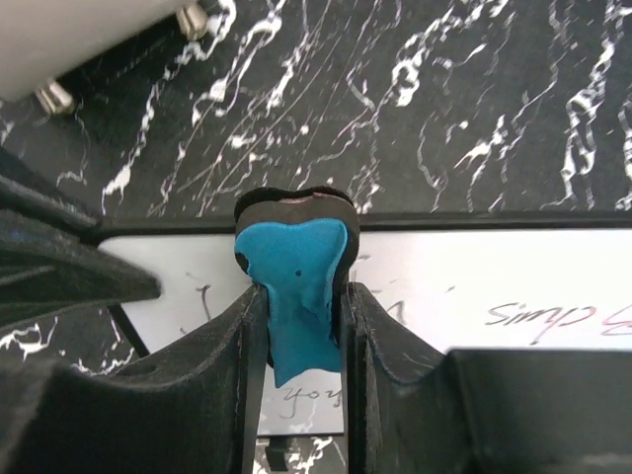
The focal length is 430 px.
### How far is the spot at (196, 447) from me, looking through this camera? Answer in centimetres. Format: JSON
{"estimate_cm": 5.8}

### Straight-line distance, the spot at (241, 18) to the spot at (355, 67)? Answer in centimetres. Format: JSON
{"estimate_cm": 10.8}

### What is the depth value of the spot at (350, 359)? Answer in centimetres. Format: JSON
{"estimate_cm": 9.4}

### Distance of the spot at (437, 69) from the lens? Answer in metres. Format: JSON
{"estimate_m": 0.368}

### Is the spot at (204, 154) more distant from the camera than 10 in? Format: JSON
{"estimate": true}

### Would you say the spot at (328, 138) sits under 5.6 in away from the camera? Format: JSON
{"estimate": false}

